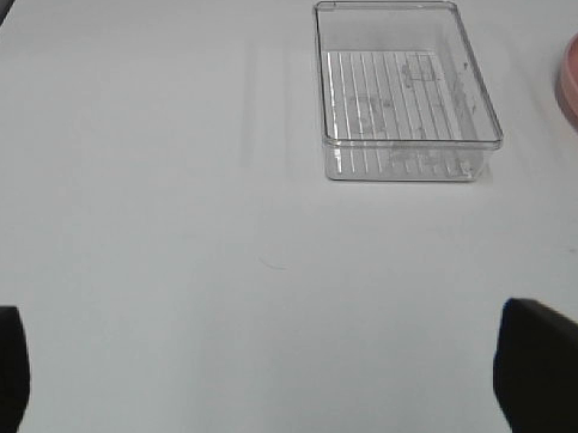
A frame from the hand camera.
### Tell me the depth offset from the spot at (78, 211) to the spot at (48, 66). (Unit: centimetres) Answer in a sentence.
The spot at (48, 66) is 10.7 cm farther back.

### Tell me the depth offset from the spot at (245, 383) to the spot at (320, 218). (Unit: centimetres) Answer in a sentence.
The spot at (320, 218) is 8.4 cm farther back.

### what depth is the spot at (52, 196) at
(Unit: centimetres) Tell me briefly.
Approximately 45.6 cm.

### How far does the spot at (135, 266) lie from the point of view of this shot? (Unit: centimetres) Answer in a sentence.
The spot at (135, 266) sits about 42.0 cm away.

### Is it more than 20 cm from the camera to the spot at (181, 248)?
yes

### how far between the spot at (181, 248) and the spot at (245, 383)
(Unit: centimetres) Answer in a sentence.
The distance is about 11.3 cm.

